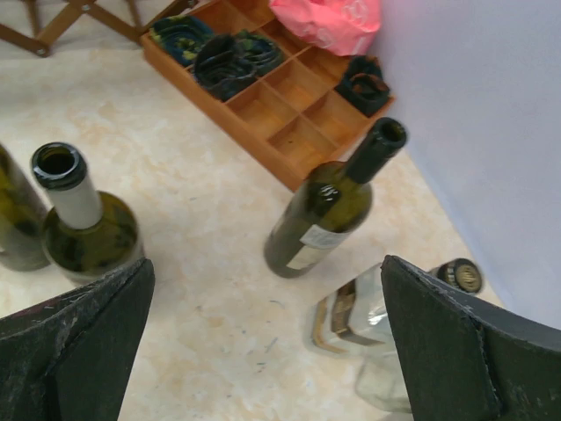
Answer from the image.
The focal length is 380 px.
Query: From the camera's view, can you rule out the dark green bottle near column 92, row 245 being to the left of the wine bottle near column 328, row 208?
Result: no
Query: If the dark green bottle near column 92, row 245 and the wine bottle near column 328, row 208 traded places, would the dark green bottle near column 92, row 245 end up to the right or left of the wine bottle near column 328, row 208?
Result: right
